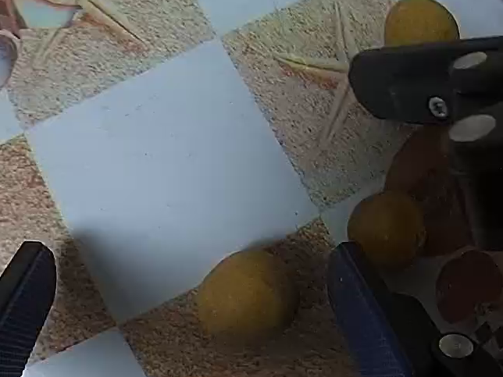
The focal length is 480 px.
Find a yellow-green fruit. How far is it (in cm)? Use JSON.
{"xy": [248, 299], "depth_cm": 10.7}
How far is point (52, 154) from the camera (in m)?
0.135
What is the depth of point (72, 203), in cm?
13.2
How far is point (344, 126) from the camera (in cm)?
14.3
